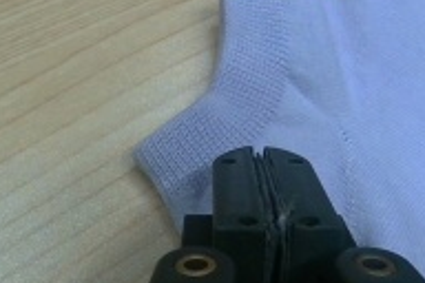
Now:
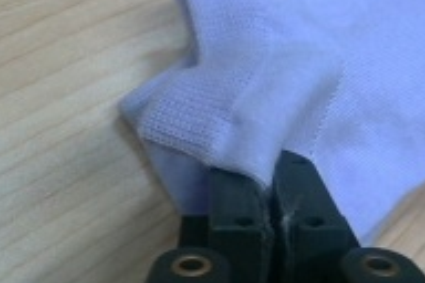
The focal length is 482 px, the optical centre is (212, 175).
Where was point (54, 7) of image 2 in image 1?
[89, 39]
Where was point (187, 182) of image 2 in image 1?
hidden
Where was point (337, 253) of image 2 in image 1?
on the gripper
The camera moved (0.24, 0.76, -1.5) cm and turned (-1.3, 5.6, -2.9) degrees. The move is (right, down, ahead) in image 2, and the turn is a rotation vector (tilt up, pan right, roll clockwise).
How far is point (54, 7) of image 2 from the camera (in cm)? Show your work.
In image 1: (89, 39)
Lens distortion: small
With the camera's turn undone = (89, 39) rotated by (1.3, -5.6, 2.9) degrees = (44, 15)
Shift in x = 44 - 54 = -10 px
Pixels from centre = 44 - 212 = -168 px
Depth = (focal length · move right - pixels from centre · move ahead) / shift = (482 · 0.24 - (-168) · (-1.5)) / (-10) = (115.68 - 252) / (-10) = -136.32 / (-10) = 13.6 cm
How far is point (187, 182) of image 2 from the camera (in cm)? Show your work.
In image 1: hidden, so can't triangulate
Estimated depth ≈ 10.2 cm
